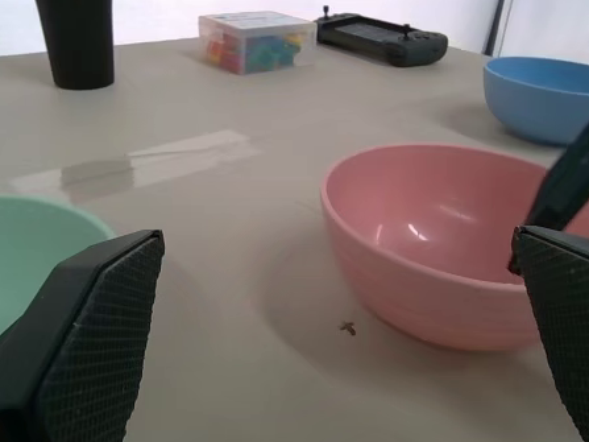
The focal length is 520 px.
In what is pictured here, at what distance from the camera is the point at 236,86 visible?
0.59 metres

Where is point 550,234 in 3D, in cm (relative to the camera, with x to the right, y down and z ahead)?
(4.7, 0.2, 9.5)

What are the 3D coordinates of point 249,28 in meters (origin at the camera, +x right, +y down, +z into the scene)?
(-0.053, -0.231, 0.616)

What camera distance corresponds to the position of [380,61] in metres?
0.71

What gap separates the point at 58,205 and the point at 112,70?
0.39 meters

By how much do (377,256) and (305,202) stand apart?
0.489 ft

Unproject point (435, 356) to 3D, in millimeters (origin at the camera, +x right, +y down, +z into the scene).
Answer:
(60, 57, 223)

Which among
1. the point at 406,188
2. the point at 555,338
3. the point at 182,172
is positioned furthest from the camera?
the point at 182,172

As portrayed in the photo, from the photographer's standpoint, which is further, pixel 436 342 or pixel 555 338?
pixel 436 342

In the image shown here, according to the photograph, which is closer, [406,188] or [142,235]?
[142,235]

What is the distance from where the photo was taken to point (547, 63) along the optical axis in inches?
20.44

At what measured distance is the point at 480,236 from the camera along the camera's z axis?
28.8 centimetres

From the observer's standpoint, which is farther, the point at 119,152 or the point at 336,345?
the point at 119,152

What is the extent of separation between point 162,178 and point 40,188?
0.08 metres

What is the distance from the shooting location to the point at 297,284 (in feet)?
0.87

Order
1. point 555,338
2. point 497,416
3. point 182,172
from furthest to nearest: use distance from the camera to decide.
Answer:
1. point 182,172
2. point 497,416
3. point 555,338

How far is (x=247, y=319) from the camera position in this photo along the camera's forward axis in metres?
0.24

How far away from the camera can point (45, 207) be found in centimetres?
22.7

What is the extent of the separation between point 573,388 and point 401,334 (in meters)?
0.15

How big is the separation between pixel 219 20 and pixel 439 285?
1.827 ft

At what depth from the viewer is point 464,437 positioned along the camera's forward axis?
18.9 cm

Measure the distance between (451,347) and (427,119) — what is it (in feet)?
1.08

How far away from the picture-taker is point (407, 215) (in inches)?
11.74
